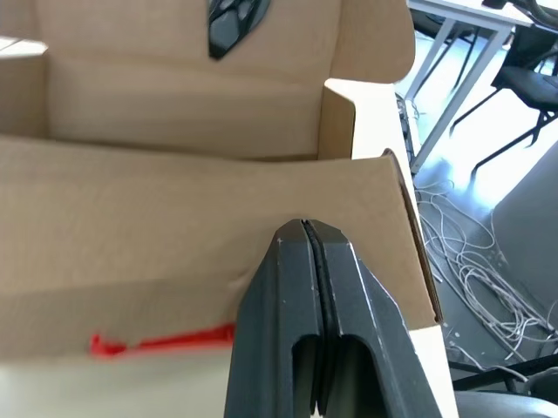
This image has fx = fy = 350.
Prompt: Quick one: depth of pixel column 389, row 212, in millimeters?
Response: 118 millimeters

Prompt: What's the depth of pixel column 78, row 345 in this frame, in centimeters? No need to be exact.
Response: 8 centimeters

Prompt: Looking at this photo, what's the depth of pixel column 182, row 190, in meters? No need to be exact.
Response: 0.11 meters

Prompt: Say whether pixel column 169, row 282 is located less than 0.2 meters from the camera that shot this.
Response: yes

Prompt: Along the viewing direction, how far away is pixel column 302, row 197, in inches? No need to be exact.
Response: 4 inches

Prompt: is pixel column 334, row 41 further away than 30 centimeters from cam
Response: no

